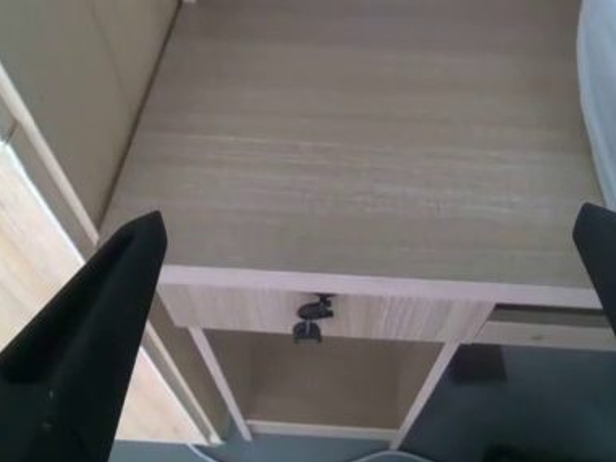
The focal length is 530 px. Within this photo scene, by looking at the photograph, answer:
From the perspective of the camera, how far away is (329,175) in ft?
1.482

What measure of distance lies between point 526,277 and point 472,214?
0.217ft

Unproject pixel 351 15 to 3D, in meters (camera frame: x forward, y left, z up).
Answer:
(0.586, -0.047, 0.233)

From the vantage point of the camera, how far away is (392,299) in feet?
1.494

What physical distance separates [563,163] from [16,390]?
0.471m

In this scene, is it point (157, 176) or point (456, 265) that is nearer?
point (456, 265)

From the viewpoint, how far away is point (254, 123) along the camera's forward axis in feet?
1.594

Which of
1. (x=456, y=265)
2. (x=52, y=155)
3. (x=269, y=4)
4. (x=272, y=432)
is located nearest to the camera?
(x=52, y=155)

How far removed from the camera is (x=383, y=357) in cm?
98.9

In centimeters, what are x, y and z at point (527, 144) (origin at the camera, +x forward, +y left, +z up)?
(47.4, -19.5, 7.6)

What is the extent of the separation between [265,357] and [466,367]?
428mm

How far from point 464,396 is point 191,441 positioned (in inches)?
21.28

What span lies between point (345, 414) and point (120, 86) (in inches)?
27.03

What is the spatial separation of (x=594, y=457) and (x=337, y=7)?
94.5 centimetres

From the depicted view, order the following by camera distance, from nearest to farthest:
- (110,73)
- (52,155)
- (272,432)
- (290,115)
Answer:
(52,155)
(110,73)
(290,115)
(272,432)

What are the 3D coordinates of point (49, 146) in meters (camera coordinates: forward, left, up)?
(0.349, 0.167, 0.054)

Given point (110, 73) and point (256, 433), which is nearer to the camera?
point (110, 73)

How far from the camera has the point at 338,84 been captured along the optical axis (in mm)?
518

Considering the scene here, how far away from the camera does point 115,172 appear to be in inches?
17.75

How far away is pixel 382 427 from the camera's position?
91.4 cm

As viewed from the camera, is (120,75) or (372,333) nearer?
(120,75)

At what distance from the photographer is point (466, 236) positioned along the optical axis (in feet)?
1.367

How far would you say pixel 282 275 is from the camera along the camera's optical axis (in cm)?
39.9
